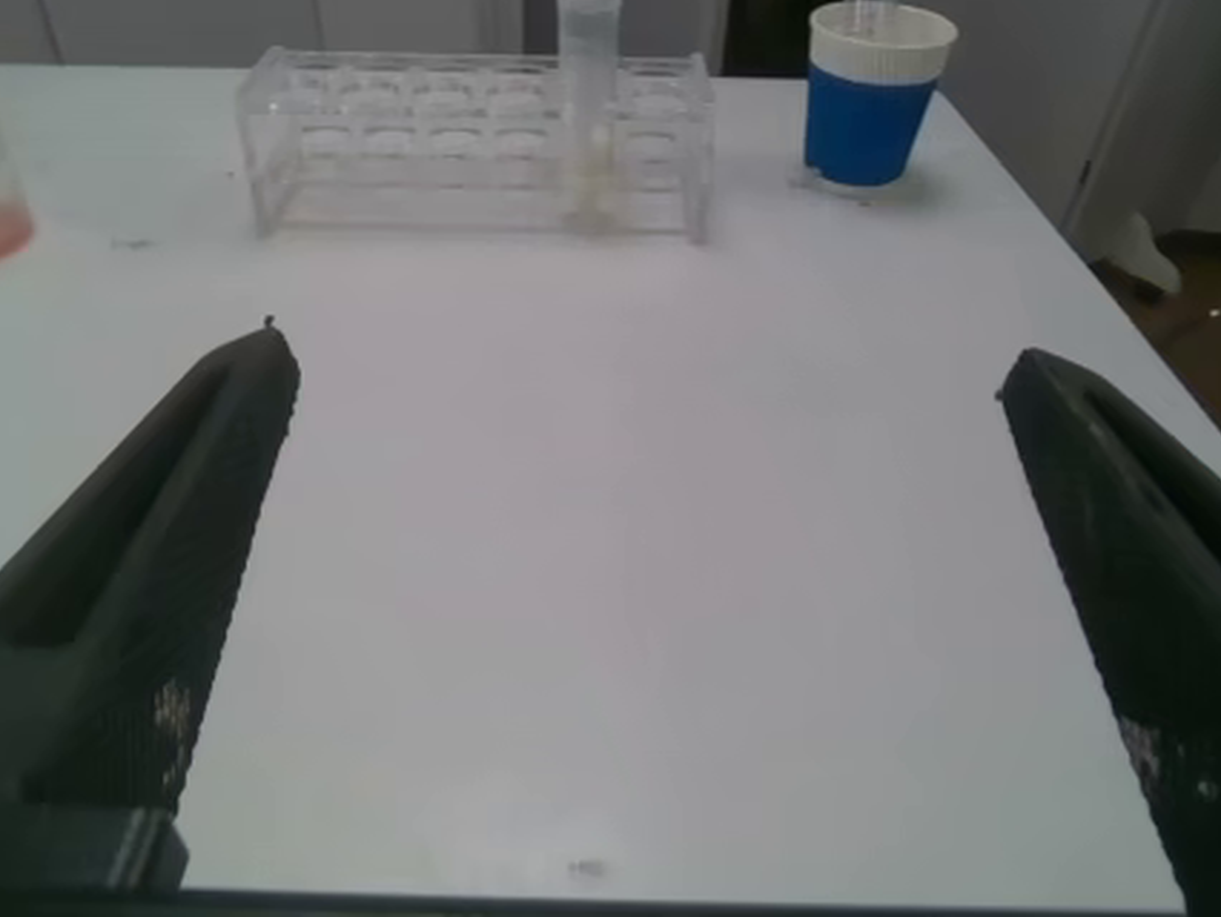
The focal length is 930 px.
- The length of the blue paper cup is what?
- 9.4 cm or so.
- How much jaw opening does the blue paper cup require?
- 6.6 cm or so.
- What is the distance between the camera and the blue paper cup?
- Its depth is about 48.8 cm.
